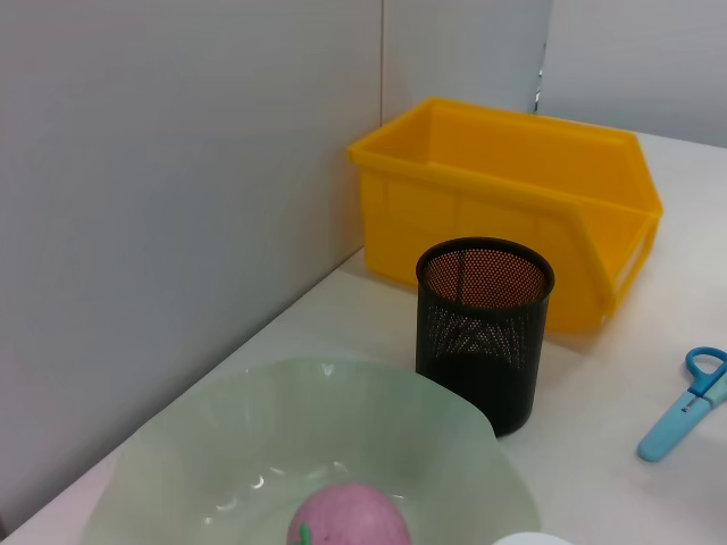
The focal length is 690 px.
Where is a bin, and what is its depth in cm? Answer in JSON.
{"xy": [511, 193], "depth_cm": 48.2}
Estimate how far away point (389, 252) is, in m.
0.584
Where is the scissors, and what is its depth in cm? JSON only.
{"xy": [682, 407], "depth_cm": 45.7}
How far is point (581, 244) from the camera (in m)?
0.473
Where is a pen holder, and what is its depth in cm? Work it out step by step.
Location: (485, 329)
Endpoints: (417, 323), (541, 345)
Size in the image = √((541 - 417)² + (345 - 323)²) = 126 px
Physical size ≈ 7.6 cm
Distance from the camera = focal length × physical size / size in the image = 690 × 7.6 / 126 = 41.6 cm
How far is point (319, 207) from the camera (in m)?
0.572
